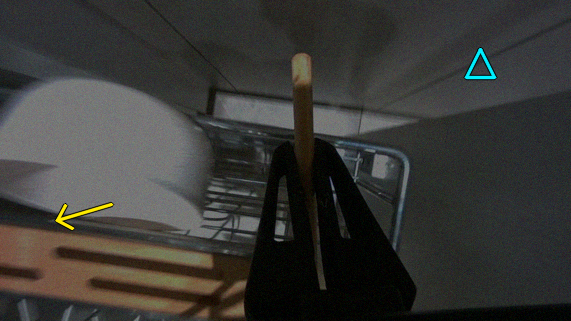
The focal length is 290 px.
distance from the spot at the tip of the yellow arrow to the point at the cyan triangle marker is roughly 38.5 centimeters
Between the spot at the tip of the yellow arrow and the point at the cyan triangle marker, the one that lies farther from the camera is the point at the cyan triangle marker.
